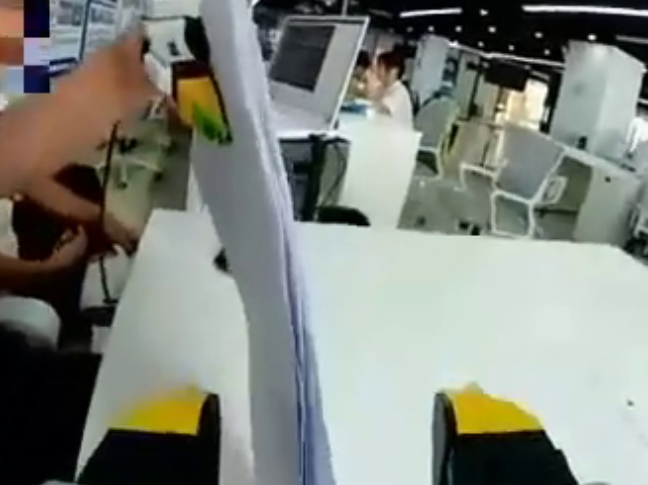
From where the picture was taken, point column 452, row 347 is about 0.49 metres away.
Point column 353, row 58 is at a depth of 0.76 metres.
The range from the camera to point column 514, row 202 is 2.28 metres.
